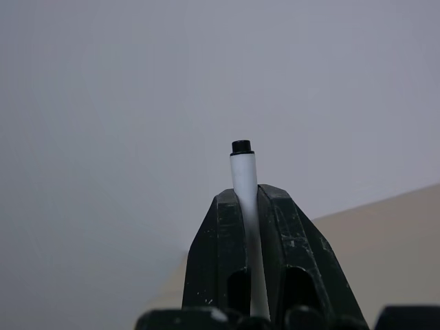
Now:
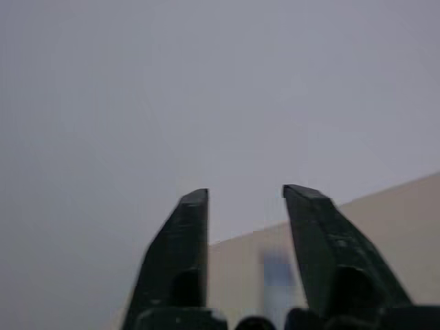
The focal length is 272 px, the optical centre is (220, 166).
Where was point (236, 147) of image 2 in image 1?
[256, 147]
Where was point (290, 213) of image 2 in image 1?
on the gripper
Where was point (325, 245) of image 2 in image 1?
on the gripper
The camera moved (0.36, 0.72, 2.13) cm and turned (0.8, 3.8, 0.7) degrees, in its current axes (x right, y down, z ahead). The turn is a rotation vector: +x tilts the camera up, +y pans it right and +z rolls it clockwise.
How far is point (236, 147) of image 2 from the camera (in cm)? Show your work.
Same point in image 1: (256, 147)
Lens distortion: small
Corrected for the turn = (256, 147) rotated by (-0.8, -3.8, -0.7) degrees = (238, 151)
Disparity in y = 151 - 147 = 4 px, too small to triangulate
Depth ≈ 66.8 cm
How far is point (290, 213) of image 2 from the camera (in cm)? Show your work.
Same point in image 1: it moves with the camera, so can't triangulate
Depth ≈ 9.5 cm
